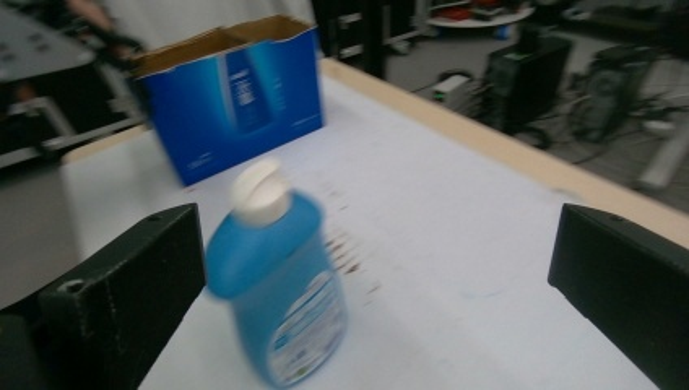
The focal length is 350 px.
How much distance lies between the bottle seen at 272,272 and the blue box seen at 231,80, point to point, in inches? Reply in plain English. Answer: distance from the bottle seen at 272,272 to the blue box seen at 231,80 is roughly 13.6 inches
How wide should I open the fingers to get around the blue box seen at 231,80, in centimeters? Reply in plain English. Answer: The width of the blue box seen at 231,80 is 23.7 centimeters.
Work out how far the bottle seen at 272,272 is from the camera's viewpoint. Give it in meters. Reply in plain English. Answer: From where the picture was taken, the bottle seen at 272,272 is about 0.198 meters away.
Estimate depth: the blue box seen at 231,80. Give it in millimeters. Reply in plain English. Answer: The estimated depth of the blue box seen at 231,80 from the camera is 462 millimeters.
